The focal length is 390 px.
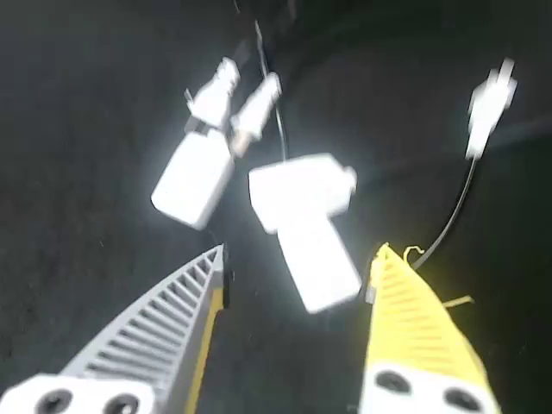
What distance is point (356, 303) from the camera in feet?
0.689

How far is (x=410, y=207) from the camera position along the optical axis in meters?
0.219

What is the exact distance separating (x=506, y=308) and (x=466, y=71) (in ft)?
0.453

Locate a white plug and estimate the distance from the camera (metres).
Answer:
(215, 86), 0.245 metres

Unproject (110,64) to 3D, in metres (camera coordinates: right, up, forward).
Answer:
(-0.110, 0.097, 0.278)

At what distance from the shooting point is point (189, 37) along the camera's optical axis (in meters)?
0.273

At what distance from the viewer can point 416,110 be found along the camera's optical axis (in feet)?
0.769

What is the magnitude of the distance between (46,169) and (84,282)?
0.083 metres

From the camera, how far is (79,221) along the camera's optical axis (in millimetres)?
248

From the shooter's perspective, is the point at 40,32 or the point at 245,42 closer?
the point at 245,42

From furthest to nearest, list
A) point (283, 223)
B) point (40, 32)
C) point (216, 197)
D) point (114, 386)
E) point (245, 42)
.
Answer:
point (40, 32) → point (245, 42) → point (216, 197) → point (283, 223) → point (114, 386)

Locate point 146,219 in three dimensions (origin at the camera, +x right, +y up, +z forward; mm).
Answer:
(-74, -11, 242)

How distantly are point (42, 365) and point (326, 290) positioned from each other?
171mm

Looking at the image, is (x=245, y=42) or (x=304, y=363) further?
(x=245, y=42)

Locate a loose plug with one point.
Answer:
(490, 97)

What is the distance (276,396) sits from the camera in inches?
8.06

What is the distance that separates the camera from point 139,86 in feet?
0.882

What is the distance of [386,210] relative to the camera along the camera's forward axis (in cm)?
22.1

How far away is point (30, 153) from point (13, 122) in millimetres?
32

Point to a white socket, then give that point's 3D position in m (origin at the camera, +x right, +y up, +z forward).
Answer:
(304,225), at (0.020, -0.012, 0.202)
